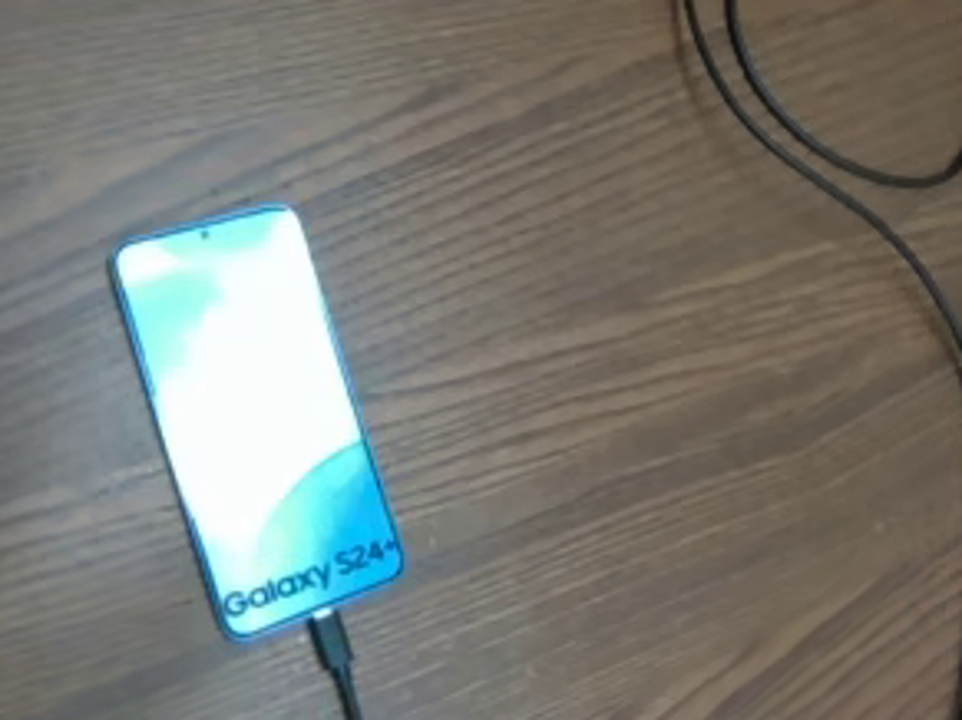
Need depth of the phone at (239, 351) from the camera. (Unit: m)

Roughly 0.420 m.

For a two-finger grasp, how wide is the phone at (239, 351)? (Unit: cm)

My estimate is 7.5 cm.

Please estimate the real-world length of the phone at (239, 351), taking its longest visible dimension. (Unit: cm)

I'd say 15.5 cm.

